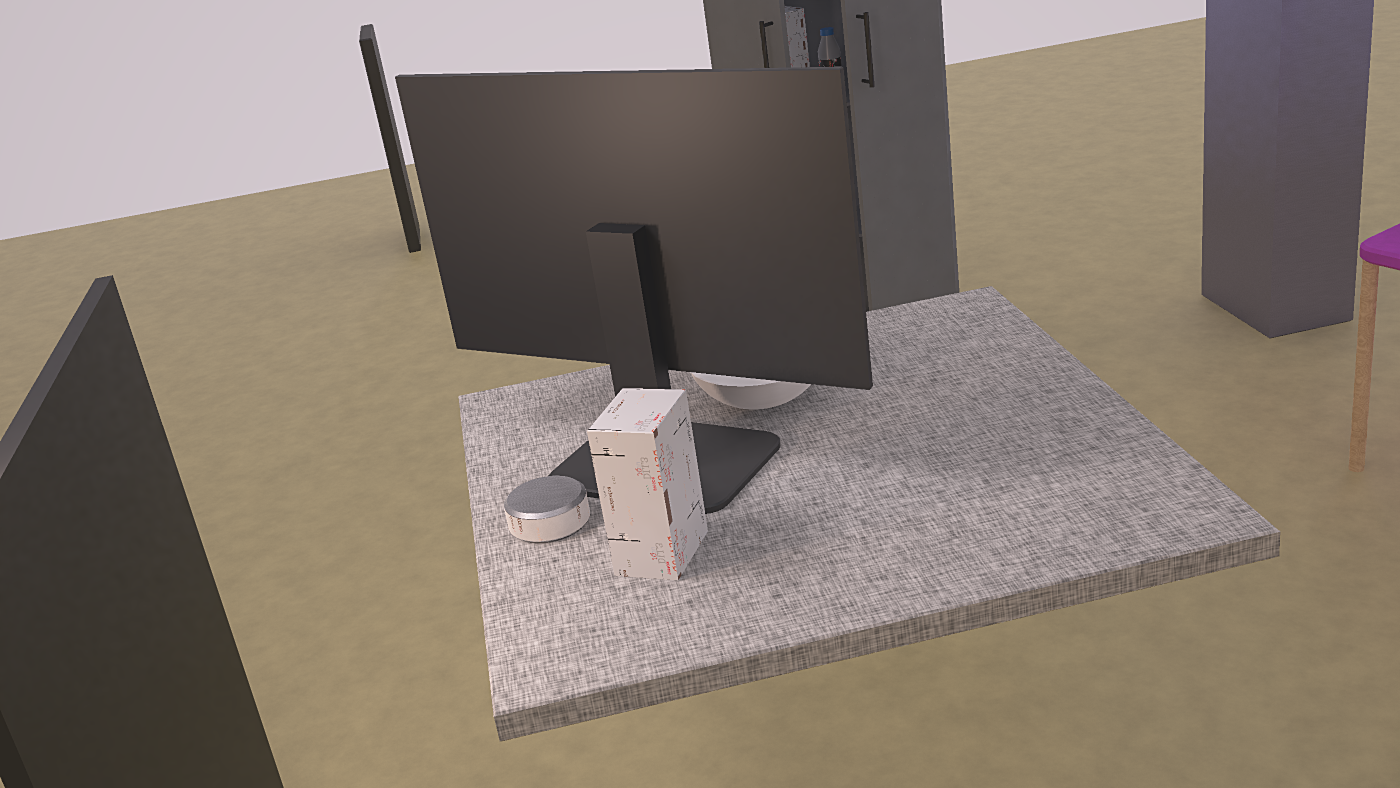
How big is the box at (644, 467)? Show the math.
Physical size: about 18.1 cm
Endpoints: (633, 389), (662, 578)
Size in pixels = sqrt((662 - 633)^2 + (578 - 389)^2) = 191 px
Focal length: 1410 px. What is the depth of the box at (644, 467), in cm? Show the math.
Distance from the camera = focal length * physical size / size in pixels = 1410 * 18.1 / 191 = 133.6 cm
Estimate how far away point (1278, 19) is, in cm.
298.4
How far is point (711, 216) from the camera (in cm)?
136.5
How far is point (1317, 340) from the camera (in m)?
3.25
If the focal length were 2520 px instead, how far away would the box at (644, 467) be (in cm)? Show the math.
Distance from the camera = focal length * physical size / size in pixels = 2520 * 18.1 / 191 = 238.8 cm
